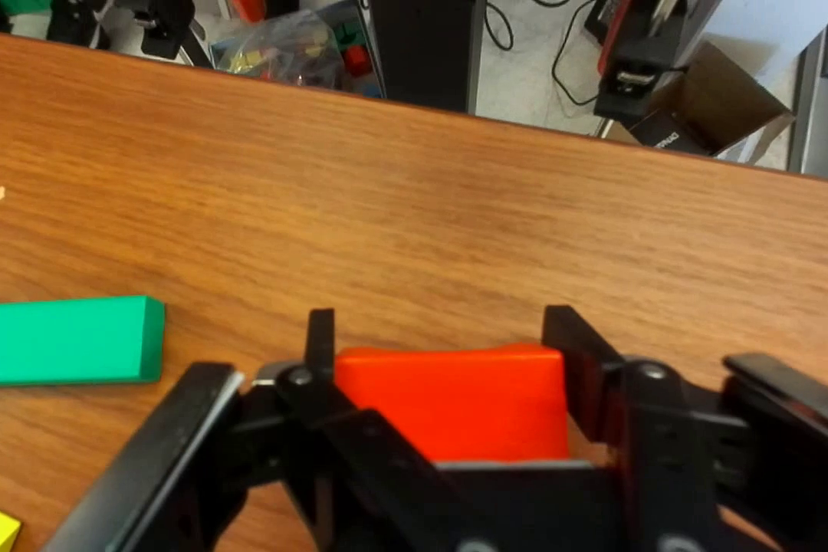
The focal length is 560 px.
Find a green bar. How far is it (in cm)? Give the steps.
Location: (79, 340)
Endpoints: (36, 302), (38, 384)
Apparent size = sqrt((38 - 36)^2 + (384 - 302)^2) = 82 px
Real size: about 3.0 cm
Depth = focal length * real size / apparent size = 560 * 3.0 / 82 = 20.5 cm
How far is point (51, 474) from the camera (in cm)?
20.0
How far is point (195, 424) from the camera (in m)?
0.103
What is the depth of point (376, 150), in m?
0.215
